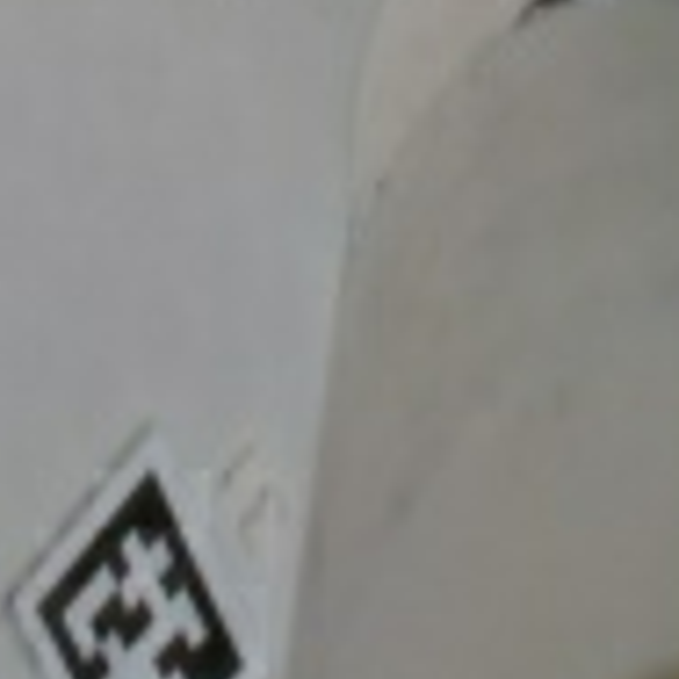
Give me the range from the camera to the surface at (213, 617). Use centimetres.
15.1 centimetres
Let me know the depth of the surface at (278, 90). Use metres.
0.138 metres
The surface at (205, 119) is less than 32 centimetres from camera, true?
yes
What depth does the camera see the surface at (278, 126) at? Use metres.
0.139 metres
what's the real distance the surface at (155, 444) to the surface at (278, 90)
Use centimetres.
3.1 centimetres
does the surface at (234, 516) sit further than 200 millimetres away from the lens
no
